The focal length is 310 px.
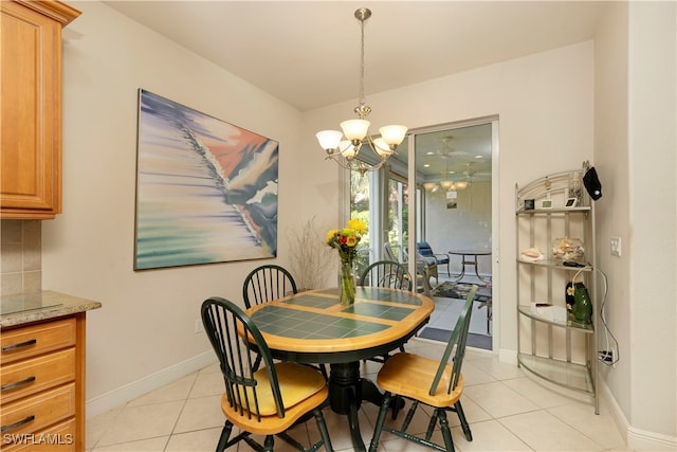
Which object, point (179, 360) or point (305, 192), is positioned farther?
point (305, 192)

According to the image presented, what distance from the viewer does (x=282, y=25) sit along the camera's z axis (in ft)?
7.93

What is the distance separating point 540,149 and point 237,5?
2.73 meters

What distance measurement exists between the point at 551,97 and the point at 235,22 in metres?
2.72

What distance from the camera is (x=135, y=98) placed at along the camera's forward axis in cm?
234

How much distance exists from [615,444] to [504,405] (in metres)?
0.58

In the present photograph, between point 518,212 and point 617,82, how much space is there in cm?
109

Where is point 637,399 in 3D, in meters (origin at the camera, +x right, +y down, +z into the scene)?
(1.65, 0.96, 1.73)

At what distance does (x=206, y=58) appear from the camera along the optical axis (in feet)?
9.45

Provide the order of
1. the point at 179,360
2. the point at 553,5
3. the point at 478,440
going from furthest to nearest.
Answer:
1. the point at 179,360
2. the point at 553,5
3. the point at 478,440

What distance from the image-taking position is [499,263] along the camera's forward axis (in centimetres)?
296

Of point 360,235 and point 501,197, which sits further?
point 501,197

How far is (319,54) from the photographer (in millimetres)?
2822

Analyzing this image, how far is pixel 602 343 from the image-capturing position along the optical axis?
2.23 metres

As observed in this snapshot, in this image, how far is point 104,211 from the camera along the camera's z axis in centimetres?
217

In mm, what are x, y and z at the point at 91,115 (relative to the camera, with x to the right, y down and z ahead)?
(-1651, -735, 2094)

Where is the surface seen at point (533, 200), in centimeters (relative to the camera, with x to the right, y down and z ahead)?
(166, -22, 266)

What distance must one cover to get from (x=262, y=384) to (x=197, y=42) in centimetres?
270

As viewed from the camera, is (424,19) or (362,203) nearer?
(424,19)

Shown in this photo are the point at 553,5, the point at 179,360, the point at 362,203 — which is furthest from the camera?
the point at 362,203

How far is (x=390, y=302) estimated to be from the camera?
2188 mm

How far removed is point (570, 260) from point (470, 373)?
1.22 m

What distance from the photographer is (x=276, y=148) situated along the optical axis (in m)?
3.70
